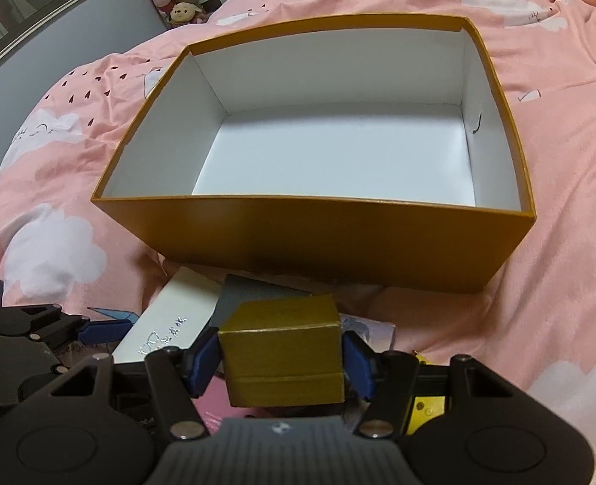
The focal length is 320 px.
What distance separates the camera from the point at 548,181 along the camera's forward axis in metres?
0.183

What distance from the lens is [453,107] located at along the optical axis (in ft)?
0.978

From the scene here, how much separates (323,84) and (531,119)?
0.725ft

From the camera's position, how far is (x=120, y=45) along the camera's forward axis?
1345mm

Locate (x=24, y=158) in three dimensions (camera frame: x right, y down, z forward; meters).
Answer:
(-0.376, -0.125, 0.313)

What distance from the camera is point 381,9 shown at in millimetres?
418

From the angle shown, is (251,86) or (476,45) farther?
(251,86)

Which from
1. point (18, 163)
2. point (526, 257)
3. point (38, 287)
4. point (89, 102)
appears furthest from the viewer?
point (89, 102)

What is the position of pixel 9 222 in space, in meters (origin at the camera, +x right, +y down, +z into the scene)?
(-0.311, -0.027, 0.242)

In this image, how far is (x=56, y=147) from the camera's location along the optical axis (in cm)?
33.2

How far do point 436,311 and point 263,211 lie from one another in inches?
5.78

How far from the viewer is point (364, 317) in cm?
23.6

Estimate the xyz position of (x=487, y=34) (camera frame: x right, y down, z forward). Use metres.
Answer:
(0.288, -0.316, 0.344)

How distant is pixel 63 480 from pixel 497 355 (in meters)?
0.220

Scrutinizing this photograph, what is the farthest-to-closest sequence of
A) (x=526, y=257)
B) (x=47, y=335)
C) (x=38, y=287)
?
(x=38, y=287)
(x=526, y=257)
(x=47, y=335)

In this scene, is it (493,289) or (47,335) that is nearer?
(47,335)

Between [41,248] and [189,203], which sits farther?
[41,248]

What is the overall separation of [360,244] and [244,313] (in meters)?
0.081

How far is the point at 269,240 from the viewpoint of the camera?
20.9 cm

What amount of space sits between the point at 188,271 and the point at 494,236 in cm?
24.2

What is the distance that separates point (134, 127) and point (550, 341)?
1.175 feet

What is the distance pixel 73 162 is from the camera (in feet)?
1.102

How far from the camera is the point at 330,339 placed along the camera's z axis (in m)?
0.125
